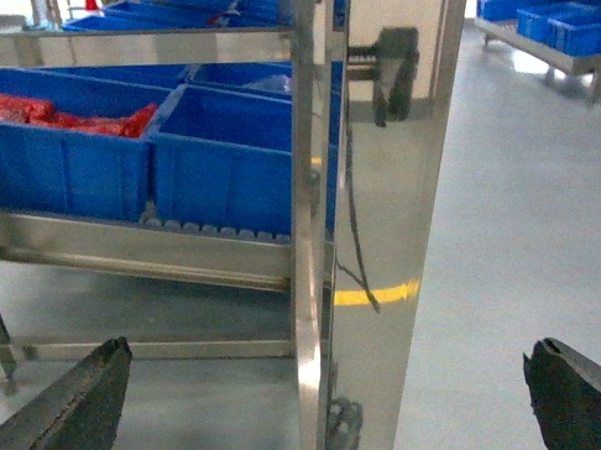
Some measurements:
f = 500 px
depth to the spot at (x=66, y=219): 86.6 cm
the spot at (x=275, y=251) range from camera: 92.1 cm
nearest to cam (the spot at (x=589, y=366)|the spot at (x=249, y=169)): The spot at (x=589, y=366)
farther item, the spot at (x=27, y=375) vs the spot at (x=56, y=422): The spot at (x=27, y=375)
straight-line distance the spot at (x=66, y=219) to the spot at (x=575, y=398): 91.1 cm
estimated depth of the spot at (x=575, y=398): 8.4 cm
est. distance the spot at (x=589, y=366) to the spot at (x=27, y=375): 109.2 cm
